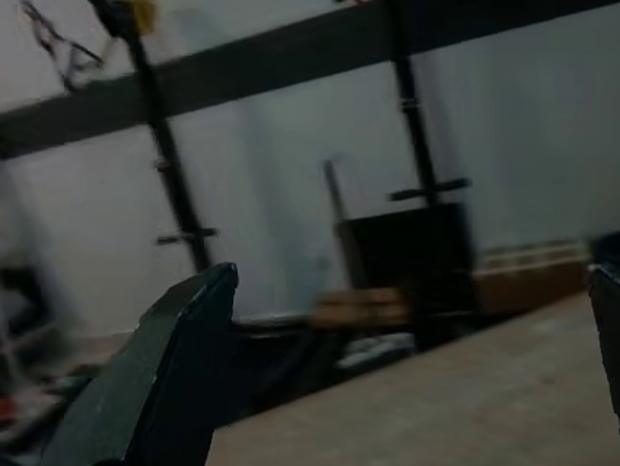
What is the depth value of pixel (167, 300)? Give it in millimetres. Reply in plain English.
In this image, the depth of pixel (167, 300) is roughly 96 millimetres.

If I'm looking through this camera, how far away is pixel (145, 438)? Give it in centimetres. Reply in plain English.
Seen from the camera, pixel (145, 438) lies at a depth of 7.2 centimetres.

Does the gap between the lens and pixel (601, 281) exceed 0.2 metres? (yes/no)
No

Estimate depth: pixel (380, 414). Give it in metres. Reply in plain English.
Pixel (380, 414) lies at roughly 0.580 metres from the camera.

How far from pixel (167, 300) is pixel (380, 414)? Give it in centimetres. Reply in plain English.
The real-world distance between pixel (380, 414) and pixel (167, 300) is approximately 51.8 centimetres.

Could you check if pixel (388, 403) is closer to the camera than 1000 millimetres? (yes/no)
Yes

